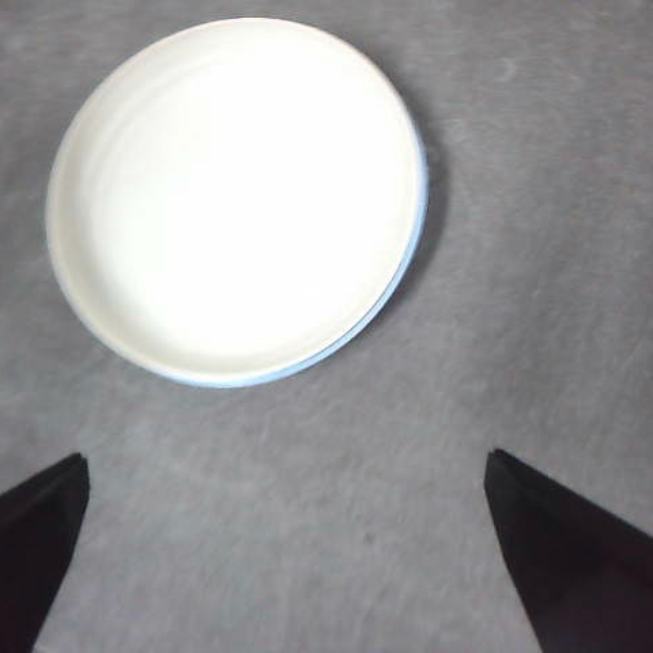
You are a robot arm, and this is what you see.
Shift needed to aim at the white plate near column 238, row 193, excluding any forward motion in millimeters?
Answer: left: 28, then up: 14
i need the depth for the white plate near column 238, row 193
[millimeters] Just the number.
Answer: 357
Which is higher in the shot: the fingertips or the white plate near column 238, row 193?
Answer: the white plate near column 238, row 193
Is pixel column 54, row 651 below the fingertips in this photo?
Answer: yes
